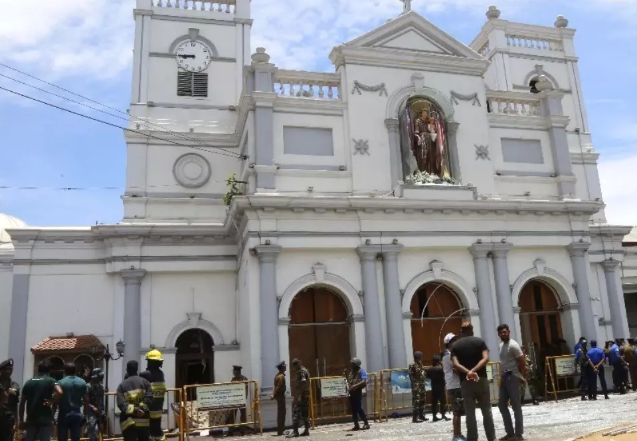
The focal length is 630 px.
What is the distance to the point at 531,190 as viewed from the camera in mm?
22375

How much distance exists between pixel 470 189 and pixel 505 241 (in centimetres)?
210

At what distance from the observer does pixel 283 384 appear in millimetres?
14921

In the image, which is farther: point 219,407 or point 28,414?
point 219,407

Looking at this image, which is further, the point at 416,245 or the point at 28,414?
the point at 416,245

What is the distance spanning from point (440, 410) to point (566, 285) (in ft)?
23.7

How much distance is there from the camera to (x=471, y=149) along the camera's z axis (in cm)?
2183

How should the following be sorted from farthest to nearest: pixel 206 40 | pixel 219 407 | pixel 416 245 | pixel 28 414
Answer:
1. pixel 206 40
2. pixel 416 245
3. pixel 219 407
4. pixel 28 414

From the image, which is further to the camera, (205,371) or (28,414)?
(205,371)

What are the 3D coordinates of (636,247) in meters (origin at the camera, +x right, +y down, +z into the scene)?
(15.74, 1.32, 30.61)

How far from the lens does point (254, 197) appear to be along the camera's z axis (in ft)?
61.5

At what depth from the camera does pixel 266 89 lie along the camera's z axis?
20282 mm

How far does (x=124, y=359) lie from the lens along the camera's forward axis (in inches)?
835

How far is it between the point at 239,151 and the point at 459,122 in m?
8.25

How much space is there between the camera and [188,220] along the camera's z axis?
23.1 metres

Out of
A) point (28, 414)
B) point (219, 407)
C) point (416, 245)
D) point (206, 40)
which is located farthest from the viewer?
point (206, 40)

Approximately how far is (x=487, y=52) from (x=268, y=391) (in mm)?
19452

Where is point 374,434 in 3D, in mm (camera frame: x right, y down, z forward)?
(1190, 4530, 13451)

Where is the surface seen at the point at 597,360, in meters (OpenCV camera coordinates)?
(8.34, 4.17, 18.59)

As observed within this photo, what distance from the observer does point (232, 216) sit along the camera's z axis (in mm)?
20248

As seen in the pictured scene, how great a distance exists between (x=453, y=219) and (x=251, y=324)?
7361 millimetres

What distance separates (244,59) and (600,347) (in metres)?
17.5

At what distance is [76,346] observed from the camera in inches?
818
